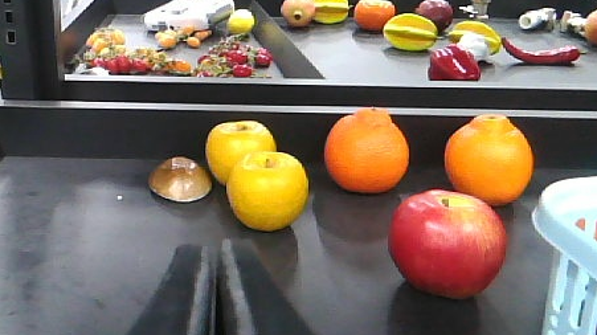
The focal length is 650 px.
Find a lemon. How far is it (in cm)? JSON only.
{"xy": [240, 21], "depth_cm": 139.5}
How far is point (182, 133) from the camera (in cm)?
82.0
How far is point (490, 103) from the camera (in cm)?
91.0
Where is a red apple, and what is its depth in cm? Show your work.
Location: (446, 233)
Opposite edges: (436, 294), (457, 193)
Size in pixels = sqrt((457 - 436)**2 + (294 - 193)**2) = 103 px
True size ~ 8.9 cm
Depth = focal length * true size / size in pixels = 650 * 8.9 / 103 = 56.2 cm
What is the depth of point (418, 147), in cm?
81.8
